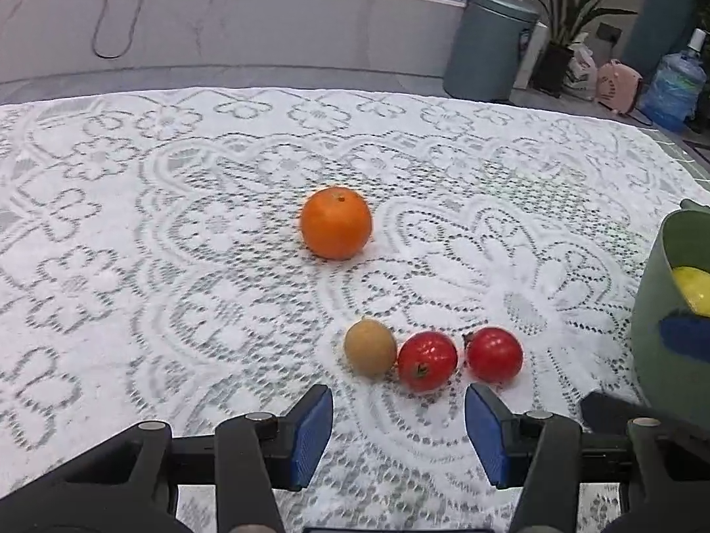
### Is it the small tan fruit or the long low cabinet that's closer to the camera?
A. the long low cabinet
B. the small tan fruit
B.

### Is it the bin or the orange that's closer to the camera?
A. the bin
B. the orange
B.

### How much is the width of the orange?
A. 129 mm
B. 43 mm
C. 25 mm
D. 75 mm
B.

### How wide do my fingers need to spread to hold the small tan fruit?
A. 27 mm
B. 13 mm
A.

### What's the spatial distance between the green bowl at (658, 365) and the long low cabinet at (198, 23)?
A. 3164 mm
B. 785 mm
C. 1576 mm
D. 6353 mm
C.

